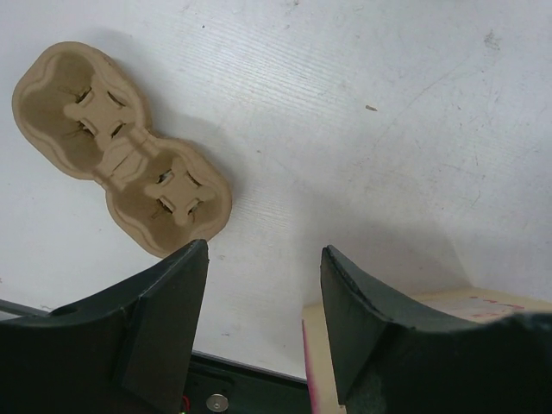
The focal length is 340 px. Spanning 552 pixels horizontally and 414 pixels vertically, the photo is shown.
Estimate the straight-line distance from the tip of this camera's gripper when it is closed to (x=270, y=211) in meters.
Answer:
0.230

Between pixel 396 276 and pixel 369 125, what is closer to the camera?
pixel 369 125

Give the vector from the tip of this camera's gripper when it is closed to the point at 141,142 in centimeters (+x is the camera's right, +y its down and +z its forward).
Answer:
(-11.6, -7.9, 15.8)

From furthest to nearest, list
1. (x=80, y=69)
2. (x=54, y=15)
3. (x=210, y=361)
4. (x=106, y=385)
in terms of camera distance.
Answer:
(x=210, y=361), (x=54, y=15), (x=80, y=69), (x=106, y=385)

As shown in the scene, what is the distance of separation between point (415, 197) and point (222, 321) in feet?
0.892

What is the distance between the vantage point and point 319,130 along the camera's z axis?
353 millimetres

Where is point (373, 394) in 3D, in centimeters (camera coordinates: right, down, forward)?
(2.0, 3.7, 6.8)

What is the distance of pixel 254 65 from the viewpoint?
33.5cm

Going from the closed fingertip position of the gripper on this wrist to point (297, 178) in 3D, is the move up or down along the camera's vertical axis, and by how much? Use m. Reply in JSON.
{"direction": "up", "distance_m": 0.053}

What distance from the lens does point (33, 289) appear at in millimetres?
412

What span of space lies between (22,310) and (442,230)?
51.8 centimetres

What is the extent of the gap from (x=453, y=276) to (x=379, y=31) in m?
0.285

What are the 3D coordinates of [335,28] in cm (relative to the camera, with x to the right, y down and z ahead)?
(6.0, -17.6, 32.5)

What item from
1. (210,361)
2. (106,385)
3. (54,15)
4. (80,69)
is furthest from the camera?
(210,361)

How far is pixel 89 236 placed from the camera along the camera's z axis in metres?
0.390

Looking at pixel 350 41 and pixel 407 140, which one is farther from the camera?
pixel 407 140

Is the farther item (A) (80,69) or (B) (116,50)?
(B) (116,50)

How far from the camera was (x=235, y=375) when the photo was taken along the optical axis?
1.451 ft

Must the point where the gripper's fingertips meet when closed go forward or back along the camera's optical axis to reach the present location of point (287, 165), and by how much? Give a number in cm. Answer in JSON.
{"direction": "forward", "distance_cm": 21.5}

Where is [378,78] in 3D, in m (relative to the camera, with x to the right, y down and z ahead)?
(0.104, -0.133, 0.337)

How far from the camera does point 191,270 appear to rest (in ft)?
0.404

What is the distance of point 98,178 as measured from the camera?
1.020 feet

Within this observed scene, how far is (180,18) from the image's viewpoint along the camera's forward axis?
32.4 cm

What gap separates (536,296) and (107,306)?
1.618ft

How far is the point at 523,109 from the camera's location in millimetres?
345

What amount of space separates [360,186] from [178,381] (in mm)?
298

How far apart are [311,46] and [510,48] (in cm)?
19.4
